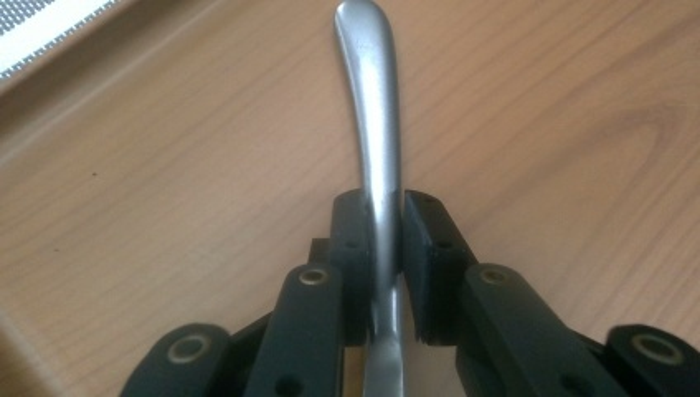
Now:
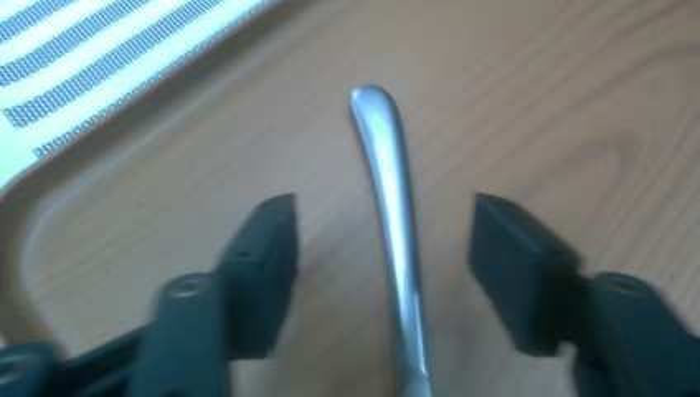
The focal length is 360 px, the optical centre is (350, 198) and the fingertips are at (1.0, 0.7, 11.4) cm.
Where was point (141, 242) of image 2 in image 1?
[97, 217]
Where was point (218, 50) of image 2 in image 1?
out of view
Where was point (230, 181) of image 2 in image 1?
[202, 146]
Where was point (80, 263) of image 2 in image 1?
[24, 242]
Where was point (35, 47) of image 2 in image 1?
out of view
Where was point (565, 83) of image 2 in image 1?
[604, 38]
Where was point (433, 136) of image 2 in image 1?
[444, 98]
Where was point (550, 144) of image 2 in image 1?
[580, 113]
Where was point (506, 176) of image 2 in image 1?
[526, 149]
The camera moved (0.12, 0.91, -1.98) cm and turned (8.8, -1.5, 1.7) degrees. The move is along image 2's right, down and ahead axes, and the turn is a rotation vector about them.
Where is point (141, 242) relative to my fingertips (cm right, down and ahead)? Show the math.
In image 1: (97, 217)
Lens distortion: small
With the camera's turn undone = (97, 217) rotated by (-8.8, 1.5, -1.7) degrees = (107, 280)
Parallax in y = 280 − 242 = 38 px
Pixels from centre = 280 − 198 = 82 px
Depth = (focal length × move down − pixels from centre × move ahead) ÷ parallax = (360 × 0.91 − 82 × (-1.98)) ÷ 38 = (327.6 − (-162.36)) ÷ 38 = 489.96 ÷ 38 = 12.9 cm
Right of the camera = (x − centre x) × depth ÷ focal length = (141 − 350) × 12.9 ÷ 360 = -7.5 cm
Down from the camera = (y − centre y) × depth ÷ focal length = (242 − 198) × 12.9 ÷ 360 = 1.6 cm
Offset = (right, down, depth) − fingertips = (-7.5, 1.6, 12.9) − (1.0, 0.7, 11.4) = (-8.5, 0.9, 1.5) cm
If I closed now, would that point be between the fingertips? no
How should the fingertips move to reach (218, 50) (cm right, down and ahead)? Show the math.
In image 1: out of view, so can't triangulate
Estimated depth ≈ 14.4 cm
Right of the camera = (x − centre x) × depth ÷ focal length = (218 − 350) × 14.4 ÷ 360 = -5.3 cm
Down from the camera = (y − centre y) × depth ÷ focal length = (50 − 198) × 14.4 ÷ 360 = -5.9 cm
Offset = (right, down, depth) − fingertips = (-5.3, -5.9, 14.4) − (1.0, 0.7, 11.4) = (-6.3, -6.6, 3.0) cm
If I closed now, would that point be between the fingertips? no
